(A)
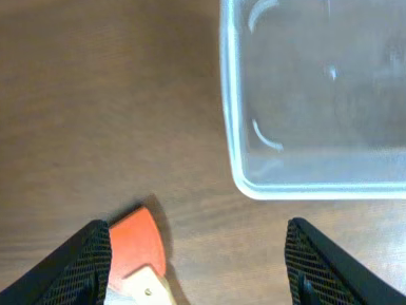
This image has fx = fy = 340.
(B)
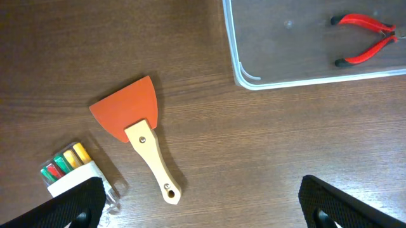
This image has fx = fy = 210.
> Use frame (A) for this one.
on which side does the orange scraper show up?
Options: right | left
left
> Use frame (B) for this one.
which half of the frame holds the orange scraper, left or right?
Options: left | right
left
